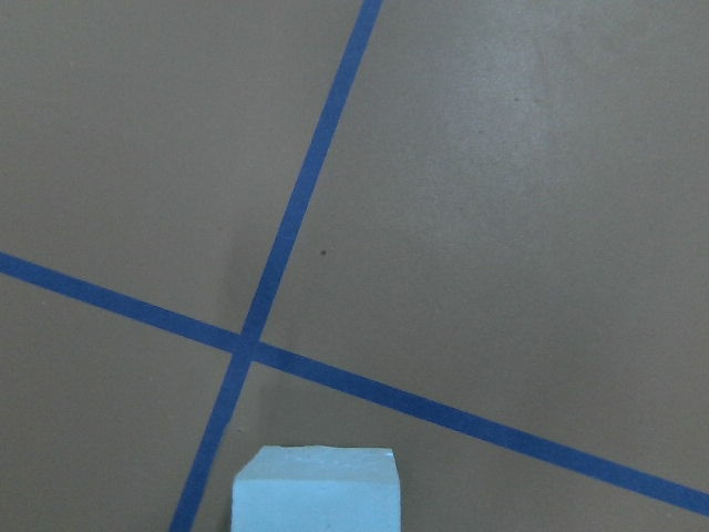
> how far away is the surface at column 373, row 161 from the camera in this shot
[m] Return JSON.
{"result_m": 0.259}
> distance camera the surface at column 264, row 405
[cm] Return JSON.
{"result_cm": 24.2}
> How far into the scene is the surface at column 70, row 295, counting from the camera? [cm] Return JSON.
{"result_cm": 25.0}
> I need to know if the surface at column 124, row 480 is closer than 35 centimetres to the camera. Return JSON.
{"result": true}
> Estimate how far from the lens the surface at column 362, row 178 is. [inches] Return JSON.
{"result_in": 10.1}
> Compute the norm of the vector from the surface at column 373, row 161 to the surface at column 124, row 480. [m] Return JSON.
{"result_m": 0.194}
